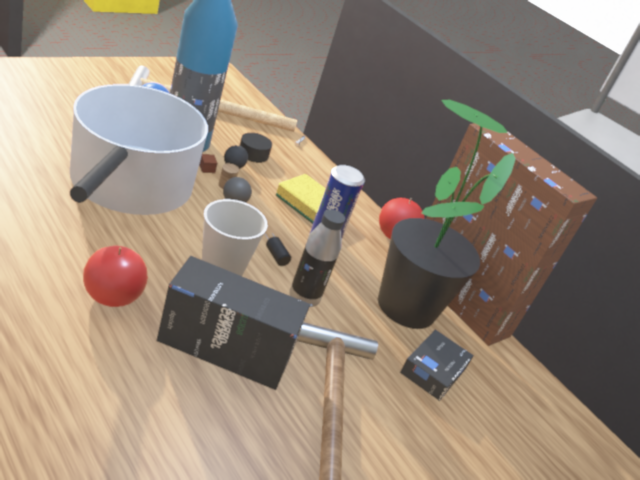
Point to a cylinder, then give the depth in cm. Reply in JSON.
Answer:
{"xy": [227, 174], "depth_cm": 118.5}

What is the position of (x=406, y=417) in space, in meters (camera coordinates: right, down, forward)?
(0.111, 0.228, 0.911)

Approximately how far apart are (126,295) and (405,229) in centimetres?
40.5

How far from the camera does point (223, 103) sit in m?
1.40

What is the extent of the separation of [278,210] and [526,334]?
2.058 ft

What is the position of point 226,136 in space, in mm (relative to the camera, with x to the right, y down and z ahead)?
(-177, -196, 1346)

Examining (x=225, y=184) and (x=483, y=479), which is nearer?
(x=483, y=479)

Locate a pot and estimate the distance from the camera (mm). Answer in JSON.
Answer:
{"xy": [137, 169], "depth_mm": 1028}

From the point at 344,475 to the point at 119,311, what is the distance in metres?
0.35

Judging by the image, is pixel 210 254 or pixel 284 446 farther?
pixel 210 254

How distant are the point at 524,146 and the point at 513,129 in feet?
1.40

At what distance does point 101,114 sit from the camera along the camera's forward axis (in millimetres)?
1152

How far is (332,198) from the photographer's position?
1093 millimetres

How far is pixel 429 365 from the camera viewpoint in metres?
0.96

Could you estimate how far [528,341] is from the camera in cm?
148.3

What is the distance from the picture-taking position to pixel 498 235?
1023 mm

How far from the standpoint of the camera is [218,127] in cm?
136.4

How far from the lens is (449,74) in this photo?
60.33 inches

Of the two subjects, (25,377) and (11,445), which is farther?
(25,377)
